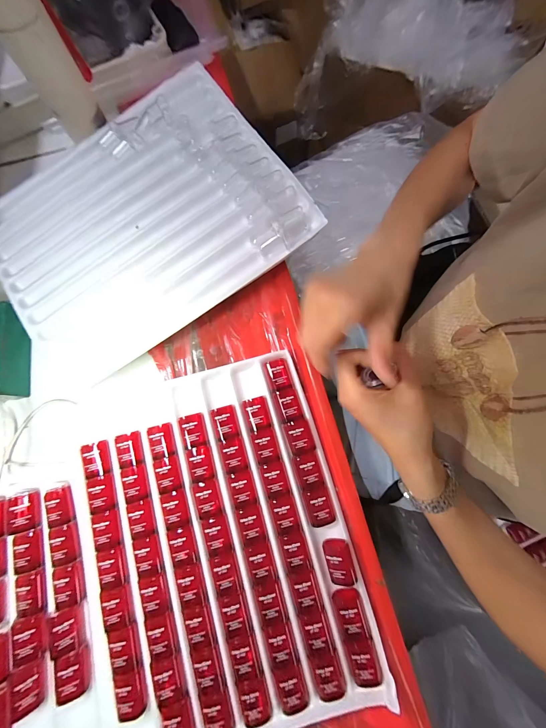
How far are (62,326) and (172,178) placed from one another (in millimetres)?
243

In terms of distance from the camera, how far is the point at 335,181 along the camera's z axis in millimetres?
620

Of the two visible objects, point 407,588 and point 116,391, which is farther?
point 407,588

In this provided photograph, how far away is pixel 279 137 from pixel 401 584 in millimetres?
1524

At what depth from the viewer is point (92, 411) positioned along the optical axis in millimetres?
343

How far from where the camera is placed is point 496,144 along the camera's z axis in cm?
22.8

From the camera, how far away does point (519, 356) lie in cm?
20.9

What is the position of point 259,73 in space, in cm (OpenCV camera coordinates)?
(-4.7, -94.6, 83.7)

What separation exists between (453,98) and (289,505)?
3.333ft

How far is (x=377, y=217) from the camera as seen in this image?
2.065 feet

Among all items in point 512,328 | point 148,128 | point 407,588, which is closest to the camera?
point 512,328

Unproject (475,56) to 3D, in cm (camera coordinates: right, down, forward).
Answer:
(48.6, -74.7, 65.2)

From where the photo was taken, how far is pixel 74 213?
34.5cm

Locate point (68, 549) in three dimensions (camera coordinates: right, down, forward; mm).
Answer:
(-239, 214, 307)

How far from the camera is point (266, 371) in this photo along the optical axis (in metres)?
0.354

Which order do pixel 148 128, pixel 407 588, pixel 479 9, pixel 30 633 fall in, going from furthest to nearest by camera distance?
pixel 407 588
pixel 479 9
pixel 148 128
pixel 30 633

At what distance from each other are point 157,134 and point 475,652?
41.12 inches

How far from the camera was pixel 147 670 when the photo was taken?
11.79 inches

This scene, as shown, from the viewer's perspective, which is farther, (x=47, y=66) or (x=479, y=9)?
(x=479, y=9)

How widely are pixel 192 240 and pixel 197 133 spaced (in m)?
0.148

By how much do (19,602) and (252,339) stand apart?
402 mm

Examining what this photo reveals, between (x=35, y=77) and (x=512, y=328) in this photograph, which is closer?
(x=512, y=328)

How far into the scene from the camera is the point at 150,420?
346 mm
